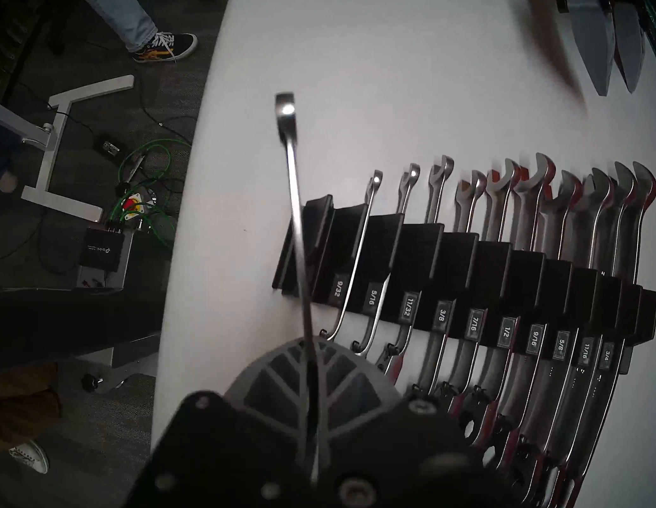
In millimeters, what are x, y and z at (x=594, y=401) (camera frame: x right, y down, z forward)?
(162, 89, 159)

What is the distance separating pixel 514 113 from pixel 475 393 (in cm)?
18.4

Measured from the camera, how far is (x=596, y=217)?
16.8cm

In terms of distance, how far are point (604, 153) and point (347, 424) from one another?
264 mm

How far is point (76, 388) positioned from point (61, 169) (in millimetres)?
900

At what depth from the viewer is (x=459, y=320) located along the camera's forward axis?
16.0 centimetres

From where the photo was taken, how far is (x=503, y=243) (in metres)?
0.152

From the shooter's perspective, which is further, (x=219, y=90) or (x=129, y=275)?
(x=129, y=275)

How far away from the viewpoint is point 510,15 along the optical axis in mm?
212

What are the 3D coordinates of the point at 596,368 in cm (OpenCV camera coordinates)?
(16.1, 6.8, 15.9)

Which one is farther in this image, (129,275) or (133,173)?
(133,173)

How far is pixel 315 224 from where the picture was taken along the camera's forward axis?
16.7cm

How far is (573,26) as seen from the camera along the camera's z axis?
6.23 inches

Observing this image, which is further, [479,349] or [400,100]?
[400,100]

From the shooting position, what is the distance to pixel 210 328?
179mm

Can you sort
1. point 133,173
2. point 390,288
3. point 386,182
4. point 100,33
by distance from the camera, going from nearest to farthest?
point 390,288, point 386,182, point 133,173, point 100,33

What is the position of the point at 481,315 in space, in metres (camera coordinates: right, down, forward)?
(0.080, 0.032, 0.157)

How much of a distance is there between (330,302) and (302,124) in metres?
0.115

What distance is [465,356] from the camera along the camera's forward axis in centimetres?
17.3

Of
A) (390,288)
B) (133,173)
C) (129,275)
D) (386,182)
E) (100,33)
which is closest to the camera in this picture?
(390,288)

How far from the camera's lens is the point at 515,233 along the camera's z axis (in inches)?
7.24

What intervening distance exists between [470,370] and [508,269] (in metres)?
0.059

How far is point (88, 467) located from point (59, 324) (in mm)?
1177
